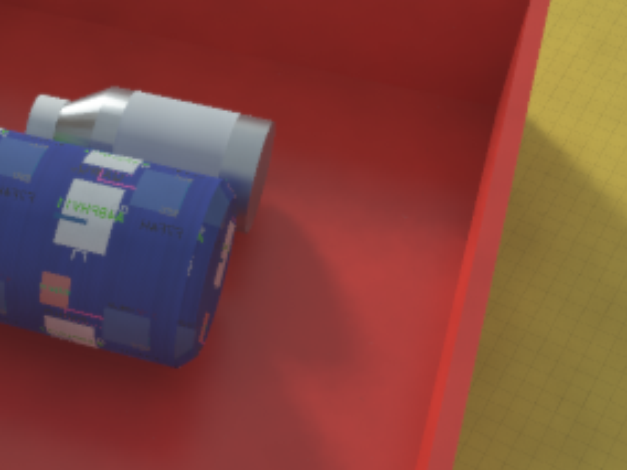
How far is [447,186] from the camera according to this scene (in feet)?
2.328

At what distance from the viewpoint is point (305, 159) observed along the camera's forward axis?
2.334ft

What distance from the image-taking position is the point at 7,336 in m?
0.620

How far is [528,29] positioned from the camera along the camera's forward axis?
0.677m

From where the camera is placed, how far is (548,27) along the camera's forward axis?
2.619 ft

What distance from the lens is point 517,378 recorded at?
64.2cm

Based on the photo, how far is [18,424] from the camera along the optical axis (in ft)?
1.938

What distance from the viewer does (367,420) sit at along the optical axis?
614mm

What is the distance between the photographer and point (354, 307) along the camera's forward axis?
654 mm
